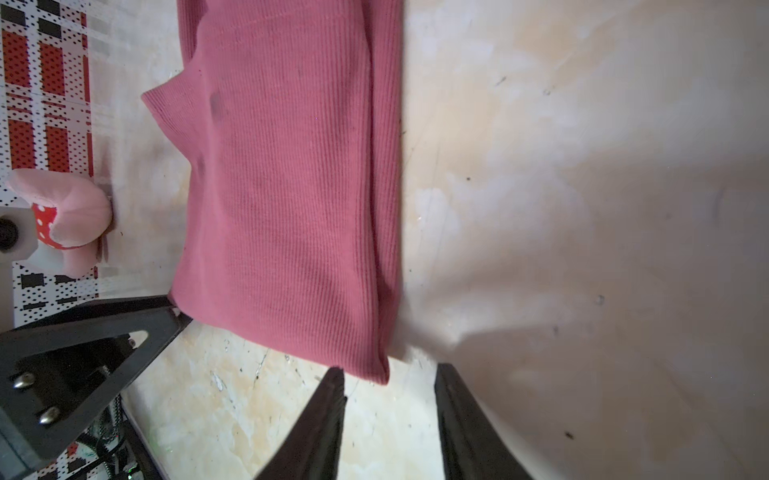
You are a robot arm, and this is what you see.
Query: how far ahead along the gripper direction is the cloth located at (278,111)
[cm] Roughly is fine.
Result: Moving straight along its axis, the tool tip reaches the level of the cloth located at (278,111) after 7 cm.
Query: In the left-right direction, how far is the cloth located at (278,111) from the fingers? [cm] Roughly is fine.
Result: The left/right displacement of the cloth located at (278,111) relative to the tool tip is 5 cm left.
